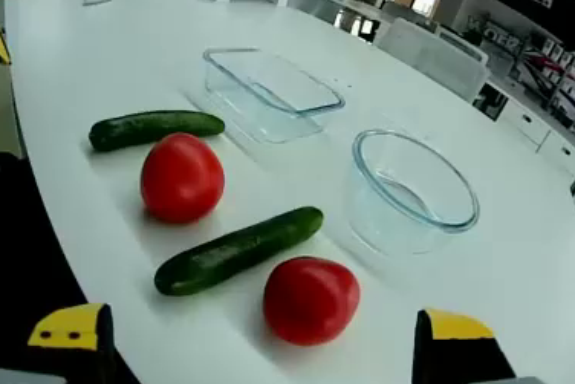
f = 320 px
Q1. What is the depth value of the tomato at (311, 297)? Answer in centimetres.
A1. 18.9 centimetres

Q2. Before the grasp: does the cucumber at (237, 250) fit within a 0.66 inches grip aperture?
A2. no

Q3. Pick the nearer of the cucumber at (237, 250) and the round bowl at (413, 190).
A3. the cucumber

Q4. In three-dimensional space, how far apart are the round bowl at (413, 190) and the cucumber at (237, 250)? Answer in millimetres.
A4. 282 millimetres

